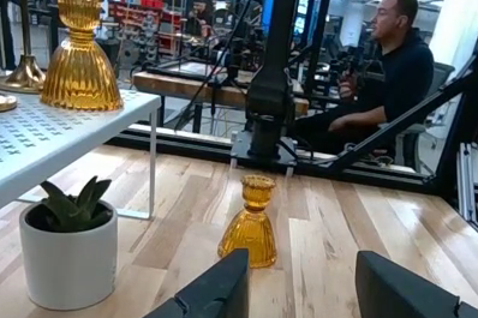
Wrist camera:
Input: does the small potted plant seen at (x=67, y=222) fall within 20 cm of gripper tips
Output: no
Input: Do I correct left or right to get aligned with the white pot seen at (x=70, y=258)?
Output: left
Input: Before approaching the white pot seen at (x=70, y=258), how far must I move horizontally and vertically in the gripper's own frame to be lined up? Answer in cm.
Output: 17.6 left / 9.1 down
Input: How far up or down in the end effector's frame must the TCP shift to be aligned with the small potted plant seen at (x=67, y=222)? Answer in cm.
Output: 6.7 down
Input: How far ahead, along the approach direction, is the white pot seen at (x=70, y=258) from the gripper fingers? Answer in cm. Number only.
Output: 18.6
